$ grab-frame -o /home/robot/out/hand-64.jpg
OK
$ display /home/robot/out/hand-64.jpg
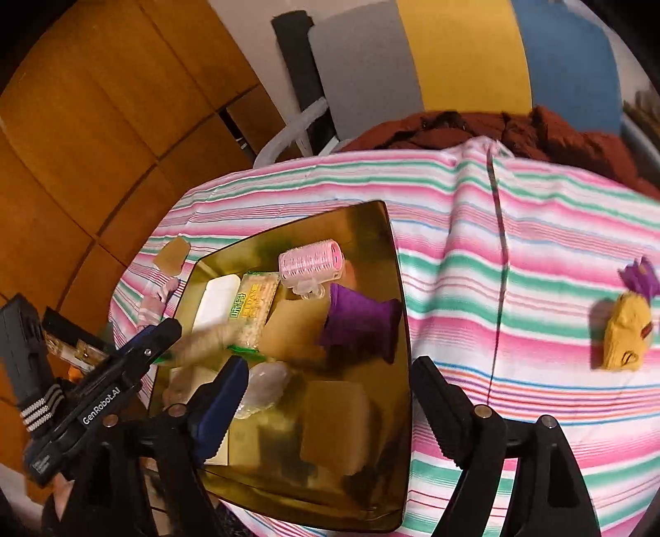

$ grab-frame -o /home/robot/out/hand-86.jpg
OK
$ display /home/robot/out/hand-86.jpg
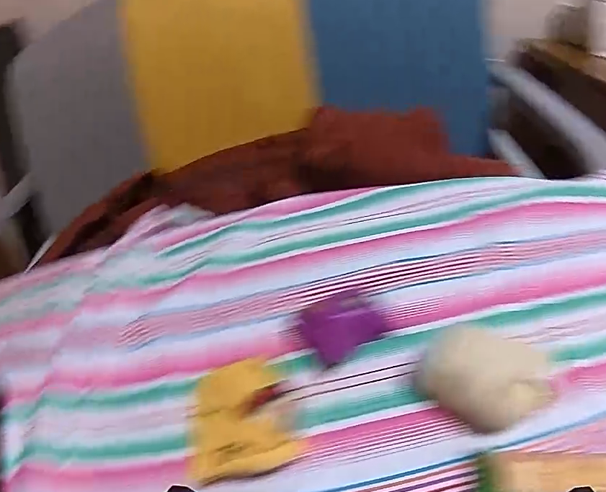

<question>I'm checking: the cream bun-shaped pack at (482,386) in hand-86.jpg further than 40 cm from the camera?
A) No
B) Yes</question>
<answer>A</answer>
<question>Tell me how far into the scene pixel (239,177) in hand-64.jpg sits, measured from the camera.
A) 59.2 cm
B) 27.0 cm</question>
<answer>A</answer>
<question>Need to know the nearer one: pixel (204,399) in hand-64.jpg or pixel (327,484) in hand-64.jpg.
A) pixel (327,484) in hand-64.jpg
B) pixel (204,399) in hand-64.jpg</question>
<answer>B</answer>
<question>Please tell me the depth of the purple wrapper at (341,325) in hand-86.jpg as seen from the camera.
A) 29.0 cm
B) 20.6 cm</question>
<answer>A</answer>
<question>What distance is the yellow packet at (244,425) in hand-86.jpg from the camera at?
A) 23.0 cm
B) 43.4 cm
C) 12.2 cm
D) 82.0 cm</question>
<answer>A</answer>
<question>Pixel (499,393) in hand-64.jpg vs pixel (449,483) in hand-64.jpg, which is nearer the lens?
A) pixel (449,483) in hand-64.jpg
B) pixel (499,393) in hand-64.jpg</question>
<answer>A</answer>
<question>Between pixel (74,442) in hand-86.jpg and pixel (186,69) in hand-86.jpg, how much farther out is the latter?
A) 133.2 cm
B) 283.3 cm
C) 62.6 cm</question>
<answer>C</answer>
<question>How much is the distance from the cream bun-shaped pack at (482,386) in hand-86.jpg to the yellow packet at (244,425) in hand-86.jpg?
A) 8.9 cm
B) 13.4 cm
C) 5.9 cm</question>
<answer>B</answer>
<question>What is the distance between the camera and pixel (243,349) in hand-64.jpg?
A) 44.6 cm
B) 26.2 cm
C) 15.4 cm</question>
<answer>B</answer>
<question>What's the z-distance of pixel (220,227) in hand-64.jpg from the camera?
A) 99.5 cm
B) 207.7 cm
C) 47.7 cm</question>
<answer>C</answer>
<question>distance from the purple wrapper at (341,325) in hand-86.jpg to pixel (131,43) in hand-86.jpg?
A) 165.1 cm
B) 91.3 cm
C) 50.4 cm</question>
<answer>B</answer>
